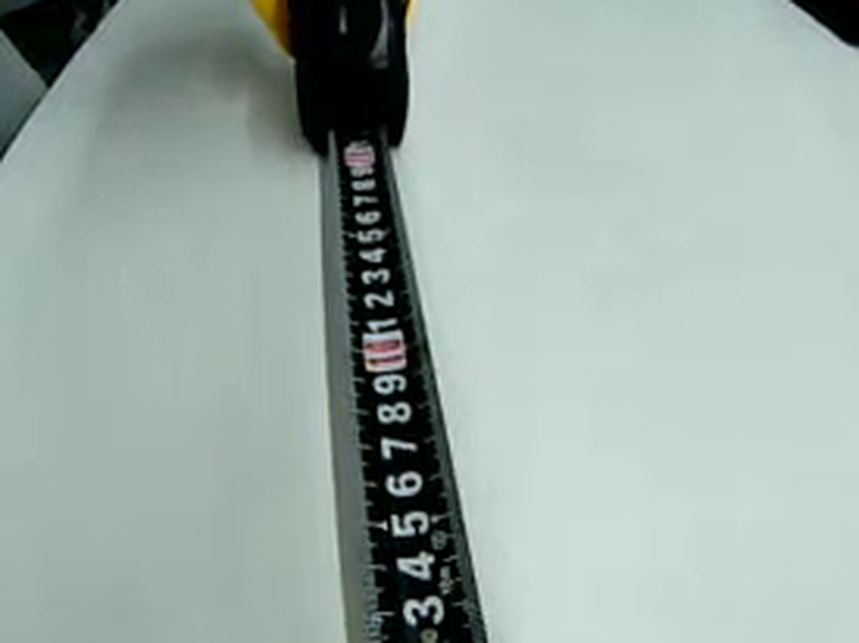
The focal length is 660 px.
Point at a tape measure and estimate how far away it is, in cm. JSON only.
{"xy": [407, 554], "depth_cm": 13.8}
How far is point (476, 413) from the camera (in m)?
0.176
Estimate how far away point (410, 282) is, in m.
0.195
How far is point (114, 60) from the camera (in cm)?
34.6
